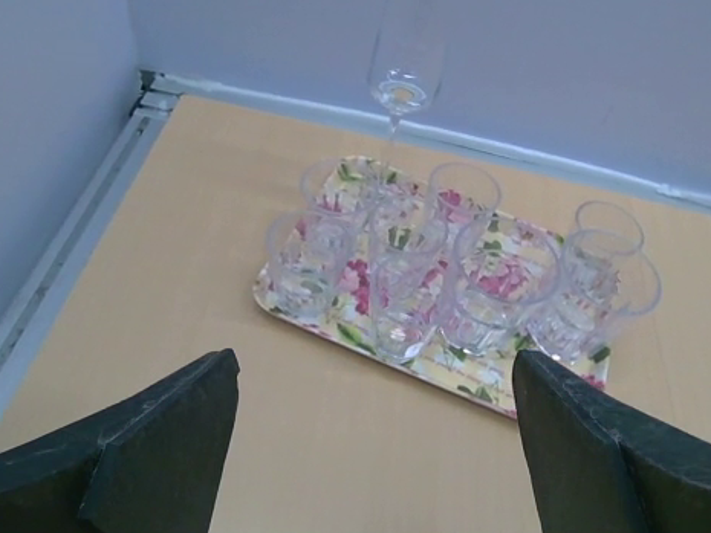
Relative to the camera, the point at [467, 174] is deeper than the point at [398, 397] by 0.18 m.
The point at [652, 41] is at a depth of 0.57 m.
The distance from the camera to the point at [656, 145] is 0.65 m.
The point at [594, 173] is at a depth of 0.68 m.
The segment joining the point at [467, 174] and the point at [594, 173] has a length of 0.17 m.
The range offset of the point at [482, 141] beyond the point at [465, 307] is 0.18 m.
